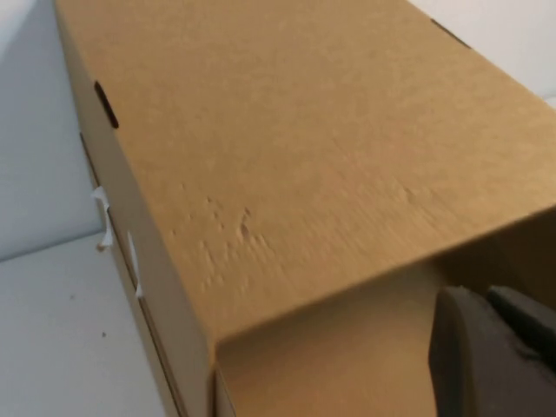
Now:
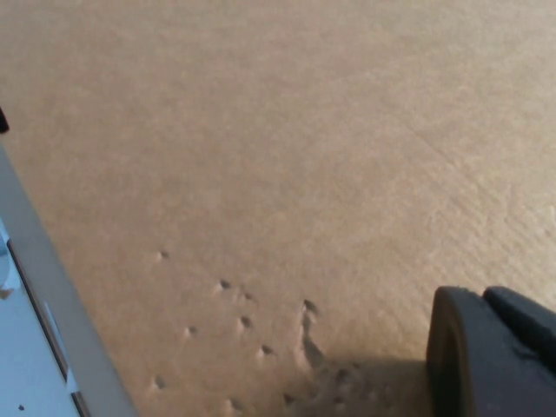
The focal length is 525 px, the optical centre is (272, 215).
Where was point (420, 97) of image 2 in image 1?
[341, 119]
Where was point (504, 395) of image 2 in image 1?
on the gripper
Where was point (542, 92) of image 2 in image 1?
[421, 119]
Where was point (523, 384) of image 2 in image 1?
on the gripper
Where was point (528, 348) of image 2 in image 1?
on the gripper
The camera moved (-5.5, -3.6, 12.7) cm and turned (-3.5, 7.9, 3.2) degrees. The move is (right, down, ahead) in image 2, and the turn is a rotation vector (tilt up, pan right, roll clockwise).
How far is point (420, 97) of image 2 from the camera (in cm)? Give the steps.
Same point in image 1: (341, 119)
Lens distortion: small
Corrected for the turn = (341, 119) rotated by (3.5, -7.9, -3.2) degrees = (262, 85)
Shift in x = 262 − 420 = -158 px
Pixels from centre = 262 − 272 = -10 px
Depth = (focal length × move right − pixels from centre × move ahead) / shift = (525 × (-5.5) − (-10) × 12.7) / (-158) = (-2887.5 − (-127)) / (-158) = -2760.5 / (-158) = 17.5 cm
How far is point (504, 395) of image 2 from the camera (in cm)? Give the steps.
Same point in image 1: it moves with the camera, so can't triangulate
Depth by eye ≈ 7.2 cm
